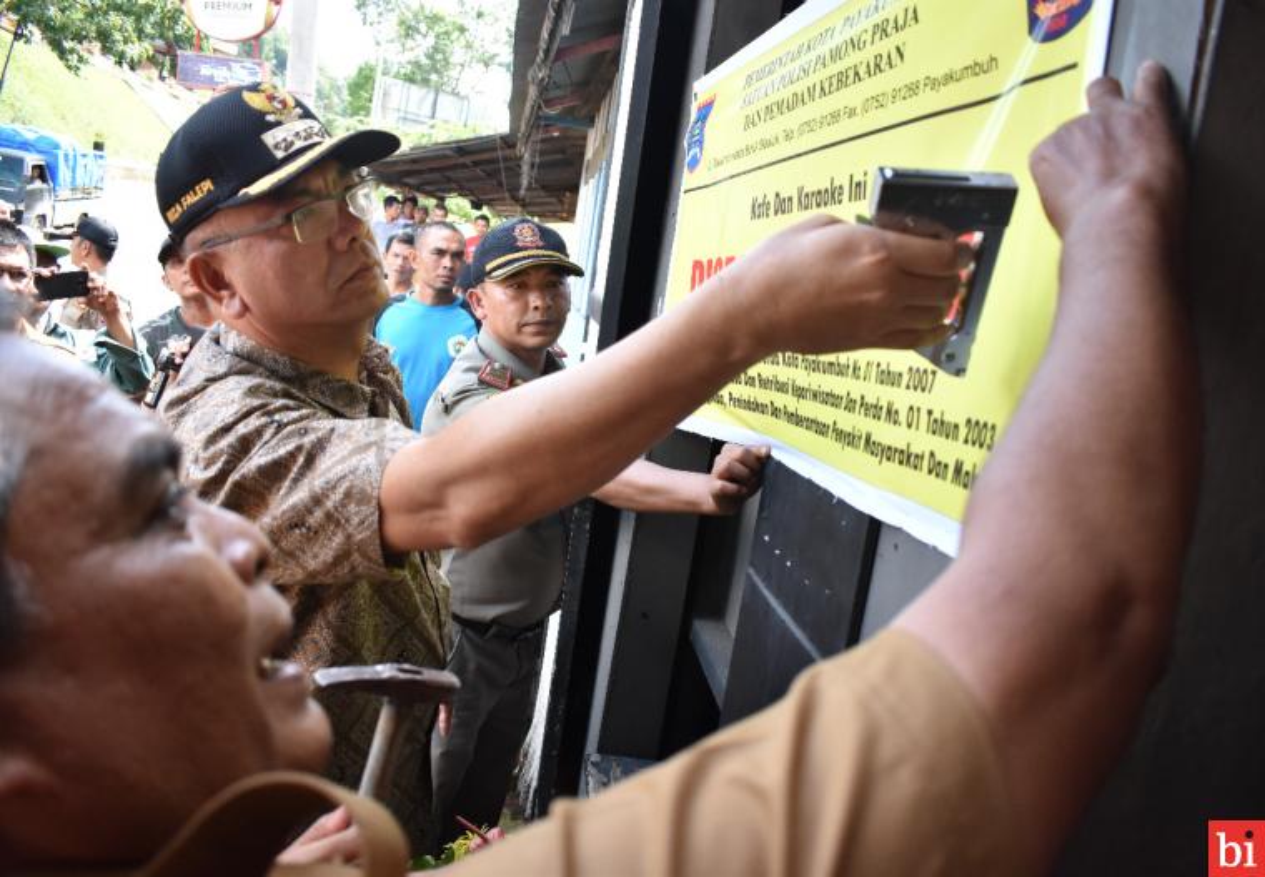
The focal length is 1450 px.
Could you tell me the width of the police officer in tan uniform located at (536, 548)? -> 1.7 feet.
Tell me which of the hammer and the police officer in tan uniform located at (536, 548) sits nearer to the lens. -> The hammer.
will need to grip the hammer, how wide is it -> 0.3 feet.
